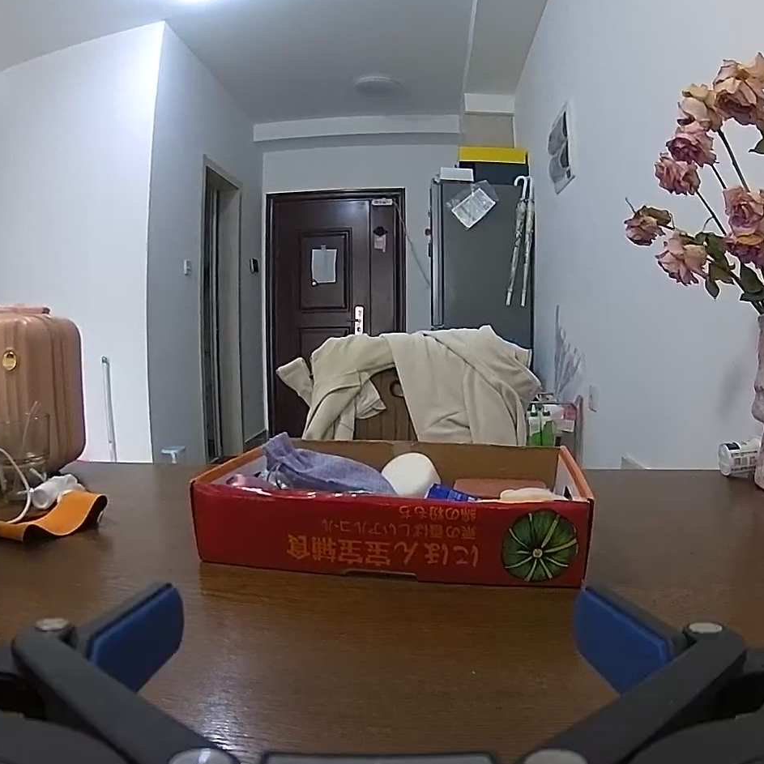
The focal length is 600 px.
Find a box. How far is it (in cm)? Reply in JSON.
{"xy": [489, 544], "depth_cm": 44.2}
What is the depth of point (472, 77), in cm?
323.6
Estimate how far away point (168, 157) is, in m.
2.878
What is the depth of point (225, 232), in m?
4.156
